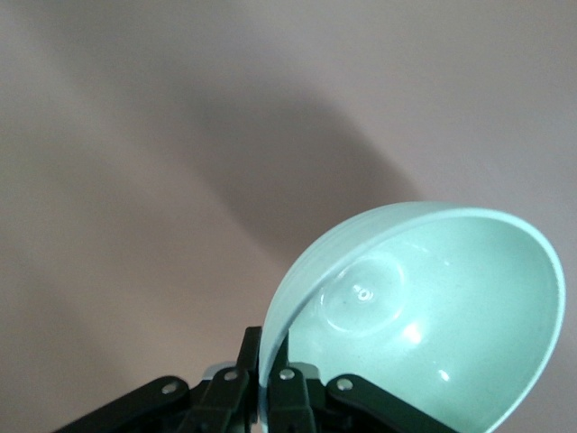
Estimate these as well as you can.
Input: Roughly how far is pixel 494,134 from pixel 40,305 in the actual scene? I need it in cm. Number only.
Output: 51.6
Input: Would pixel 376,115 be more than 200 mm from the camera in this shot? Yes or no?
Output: Yes.
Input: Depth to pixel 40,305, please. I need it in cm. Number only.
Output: 41.8
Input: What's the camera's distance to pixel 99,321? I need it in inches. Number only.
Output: 16.0
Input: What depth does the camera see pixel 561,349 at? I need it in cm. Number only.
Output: 28.5
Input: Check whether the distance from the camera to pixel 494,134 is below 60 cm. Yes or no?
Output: Yes.
